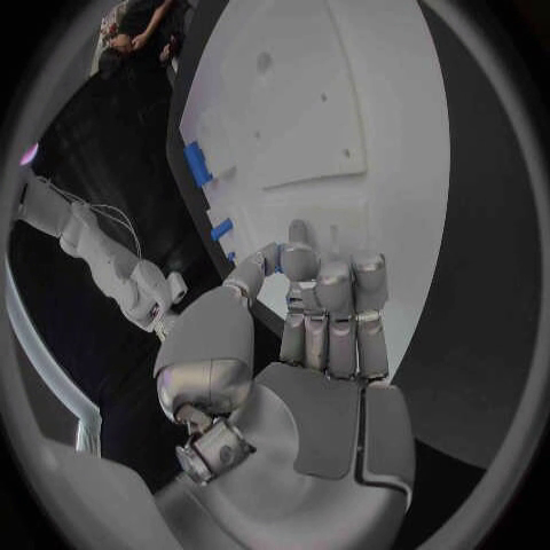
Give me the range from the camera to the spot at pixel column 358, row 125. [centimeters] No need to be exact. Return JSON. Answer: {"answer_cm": 7}
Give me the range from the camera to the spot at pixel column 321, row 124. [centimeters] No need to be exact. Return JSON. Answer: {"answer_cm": 8}
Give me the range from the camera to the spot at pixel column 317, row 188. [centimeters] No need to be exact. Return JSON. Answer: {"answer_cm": 12}
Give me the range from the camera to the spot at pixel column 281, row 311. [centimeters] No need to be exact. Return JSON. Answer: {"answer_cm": 33}
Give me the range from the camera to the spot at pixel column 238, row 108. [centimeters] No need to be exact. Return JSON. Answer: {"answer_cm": 12}
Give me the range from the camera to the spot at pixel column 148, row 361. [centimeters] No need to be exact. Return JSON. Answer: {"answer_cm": 103}
